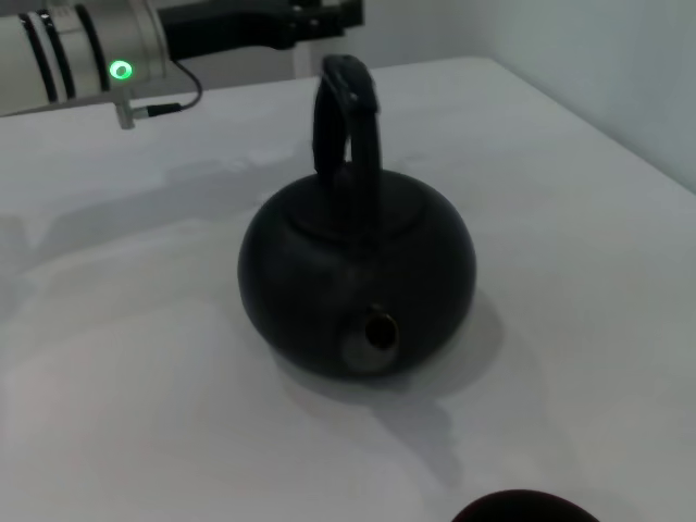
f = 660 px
1. Give the depth of point column 196, row 199 relative to the camera. No need to be exact.
around 21 in
2. How far does the camera sit from the teapot at column 355, row 278? No need to be exact.
around 12 in
3. Say which is more distant from the camera: point column 30, row 376 or point column 636, row 271.
point column 636, row 271
4. Assess if point column 564, row 67 is at a larger distance from the camera than the green light at column 114, row 72.
yes
5. How far does the camera sit from point column 592, row 423? No need to be exact.
around 13 in
